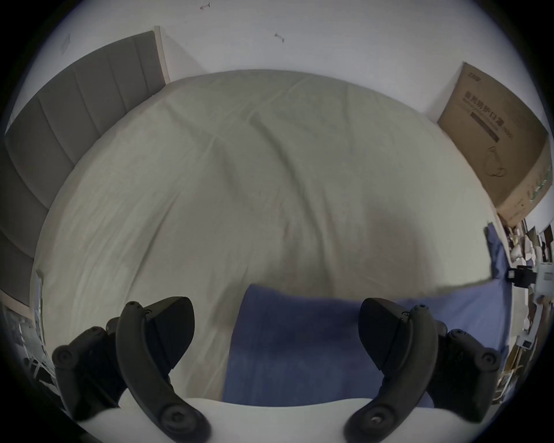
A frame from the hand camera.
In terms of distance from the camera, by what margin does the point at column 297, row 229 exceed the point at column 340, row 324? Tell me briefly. The point at column 297, row 229 is 4.0 cm farther back.
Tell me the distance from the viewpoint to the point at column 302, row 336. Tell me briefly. It's 9.8 cm away.
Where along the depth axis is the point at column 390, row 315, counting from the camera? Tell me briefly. Approximately 5.9 cm.
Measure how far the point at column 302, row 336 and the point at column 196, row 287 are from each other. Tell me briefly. ~8.8 cm
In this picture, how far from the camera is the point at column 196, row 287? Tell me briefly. Somewhere near 11.2 cm.
